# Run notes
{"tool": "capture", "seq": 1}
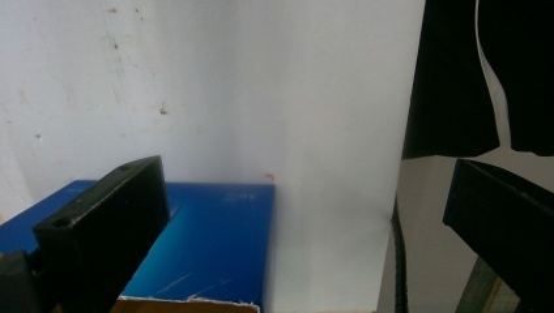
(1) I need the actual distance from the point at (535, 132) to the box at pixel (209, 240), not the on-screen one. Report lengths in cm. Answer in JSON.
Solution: {"value_cm": 43.3}
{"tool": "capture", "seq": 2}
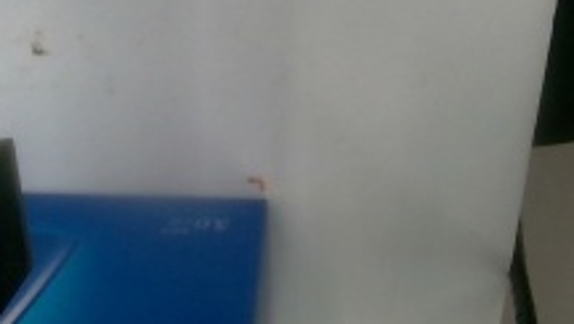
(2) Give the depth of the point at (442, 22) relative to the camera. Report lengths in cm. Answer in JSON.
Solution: {"value_cm": 28.0}
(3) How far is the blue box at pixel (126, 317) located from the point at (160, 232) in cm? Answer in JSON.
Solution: {"value_cm": 6.4}
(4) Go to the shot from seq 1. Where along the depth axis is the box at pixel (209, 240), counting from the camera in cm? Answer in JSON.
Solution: {"value_cm": 24.1}
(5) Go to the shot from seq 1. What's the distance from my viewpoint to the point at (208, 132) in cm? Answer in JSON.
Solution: {"value_cm": 30.9}
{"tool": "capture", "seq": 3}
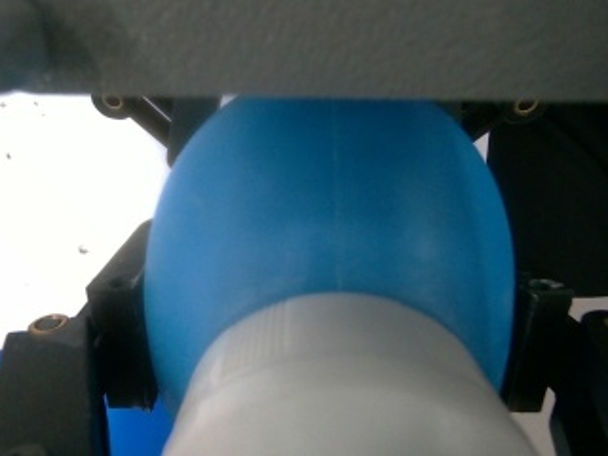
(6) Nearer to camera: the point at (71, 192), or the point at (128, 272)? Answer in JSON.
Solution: {"value": "point at (128, 272)"}
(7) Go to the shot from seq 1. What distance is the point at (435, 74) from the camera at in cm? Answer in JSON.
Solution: {"value_cm": 35.3}
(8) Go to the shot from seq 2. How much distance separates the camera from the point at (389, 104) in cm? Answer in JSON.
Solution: {"value_cm": 29.9}
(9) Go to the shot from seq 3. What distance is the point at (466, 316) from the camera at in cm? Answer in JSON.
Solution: {"value_cm": 6.6}
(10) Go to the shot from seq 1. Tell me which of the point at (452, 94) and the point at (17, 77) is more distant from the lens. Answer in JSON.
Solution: {"value": "point at (452, 94)"}
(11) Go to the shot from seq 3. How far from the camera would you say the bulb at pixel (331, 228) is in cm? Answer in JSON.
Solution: {"value_cm": 6.1}
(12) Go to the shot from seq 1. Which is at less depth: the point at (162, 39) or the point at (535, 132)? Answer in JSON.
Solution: {"value": "point at (162, 39)"}
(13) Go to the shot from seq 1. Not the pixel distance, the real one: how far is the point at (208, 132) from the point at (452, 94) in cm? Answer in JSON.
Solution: {"value_cm": 30.9}
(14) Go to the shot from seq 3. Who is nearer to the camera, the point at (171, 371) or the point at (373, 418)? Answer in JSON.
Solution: {"value": "point at (373, 418)"}
